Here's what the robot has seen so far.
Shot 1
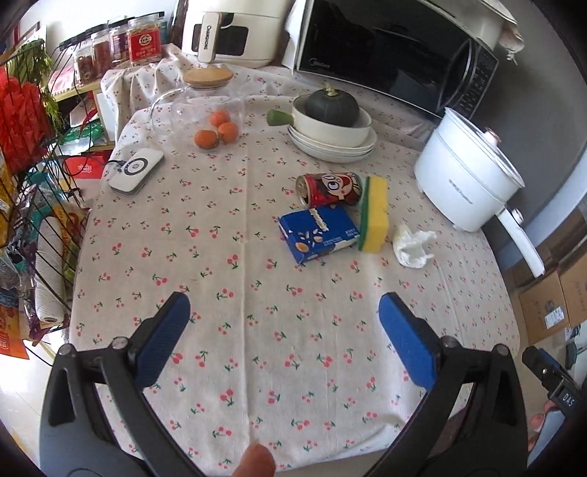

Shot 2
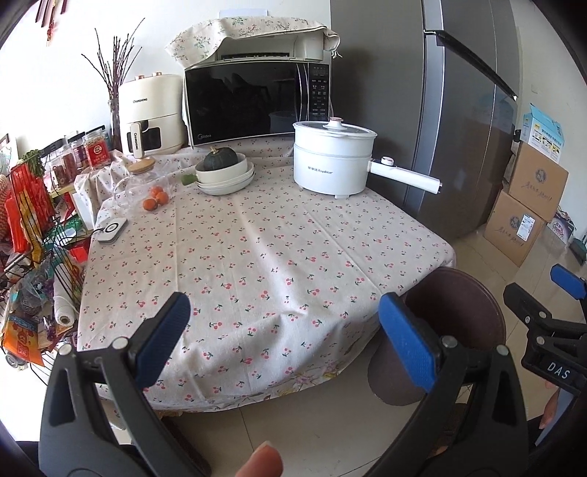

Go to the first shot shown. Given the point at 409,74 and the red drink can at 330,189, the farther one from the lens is the point at 409,74.
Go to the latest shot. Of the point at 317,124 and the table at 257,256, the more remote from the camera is the point at 317,124.
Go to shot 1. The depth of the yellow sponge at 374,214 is 24cm.
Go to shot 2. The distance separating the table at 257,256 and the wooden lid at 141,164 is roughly 41cm.
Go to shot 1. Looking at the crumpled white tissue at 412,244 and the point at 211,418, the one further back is the crumpled white tissue at 412,244.
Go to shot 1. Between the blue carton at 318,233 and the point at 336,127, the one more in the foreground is the blue carton at 318,233.
